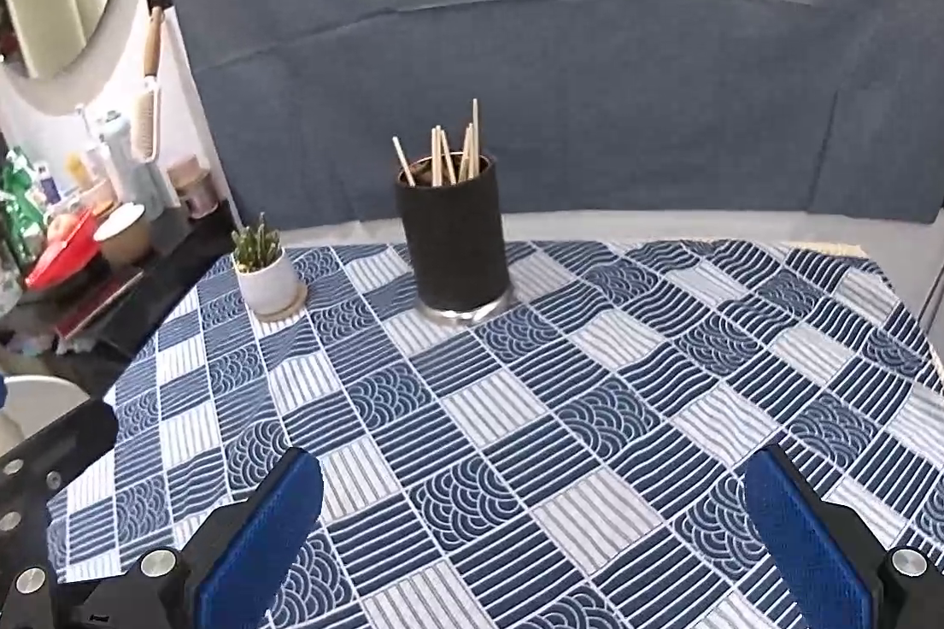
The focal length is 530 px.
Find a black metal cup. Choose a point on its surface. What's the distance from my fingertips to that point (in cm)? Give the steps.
Where the fingertips would meet: pixel (530, 450), depth ≈ 12.9 cm
Black metal cup: pixel (454, 232), depth ≈ 51.9 cm
Ahead = object depth - fingertip depth = 51.9 - 12.9 = 39.0 cm
Right of the fingertips ≈ -7.3 cm
Down from the fingertips ≈ -11.0 cm
Straight-line distance = sqrt(ahead^2 + right^2 + down^2) = sqrt(39.0^2 + (-7.3)^2 + (-11.0)^2) = 41.2 cm
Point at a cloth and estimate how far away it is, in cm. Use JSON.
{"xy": [535, 574], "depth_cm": 34.2}
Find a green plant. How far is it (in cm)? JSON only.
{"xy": [255, 243], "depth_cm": 58.1}
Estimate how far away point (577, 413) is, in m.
0.464
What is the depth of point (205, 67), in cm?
65.2
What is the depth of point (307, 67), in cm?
64.6
